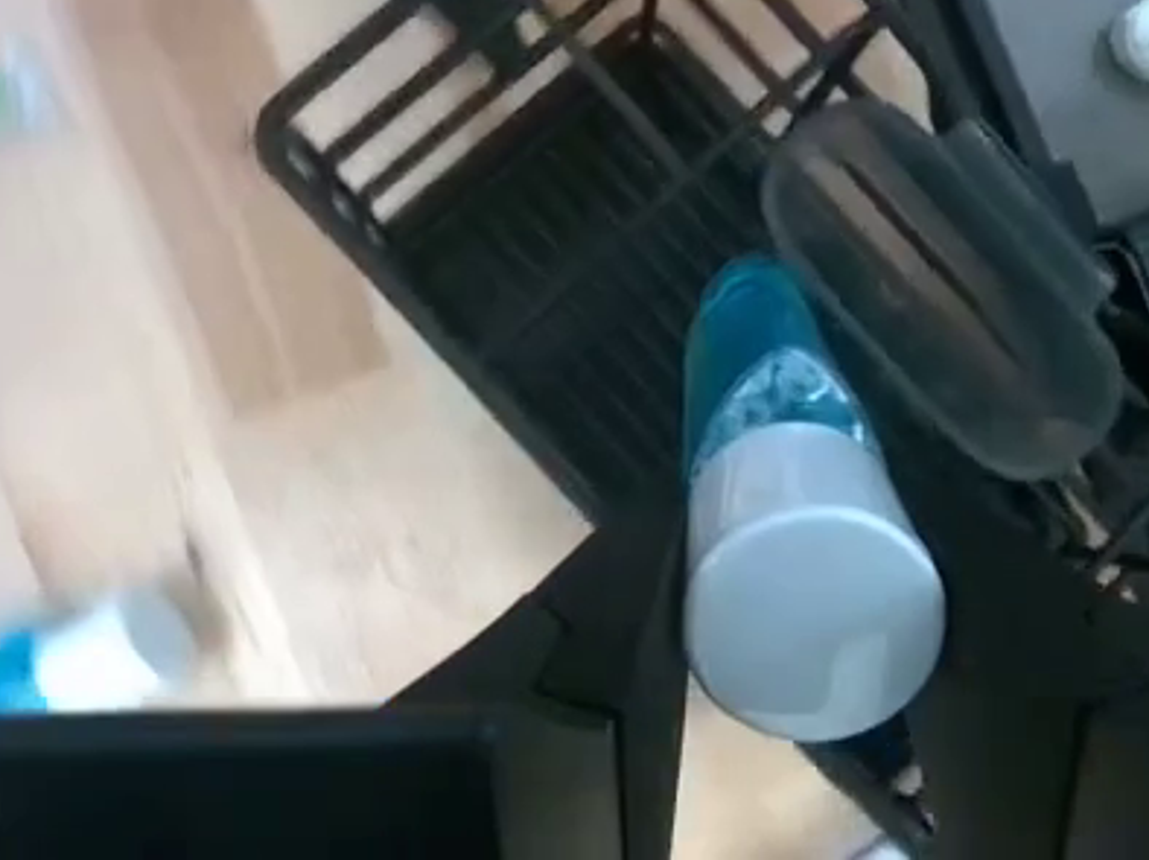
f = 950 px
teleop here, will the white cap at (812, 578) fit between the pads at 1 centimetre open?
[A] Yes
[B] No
B

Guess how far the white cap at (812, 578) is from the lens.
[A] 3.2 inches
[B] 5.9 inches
A

